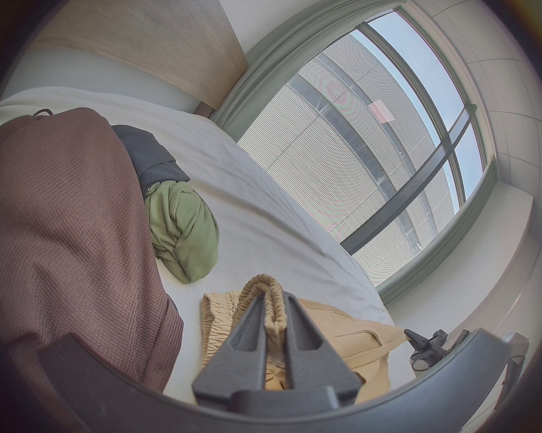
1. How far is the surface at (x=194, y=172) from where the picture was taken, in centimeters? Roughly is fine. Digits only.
30
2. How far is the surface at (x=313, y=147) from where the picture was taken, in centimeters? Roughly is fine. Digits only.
105
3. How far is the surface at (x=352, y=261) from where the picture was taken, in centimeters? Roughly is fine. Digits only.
109
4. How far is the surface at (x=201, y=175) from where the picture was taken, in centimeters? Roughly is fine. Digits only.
31
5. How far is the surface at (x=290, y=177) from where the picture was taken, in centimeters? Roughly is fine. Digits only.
116
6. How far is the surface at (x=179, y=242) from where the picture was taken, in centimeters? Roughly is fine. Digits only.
14
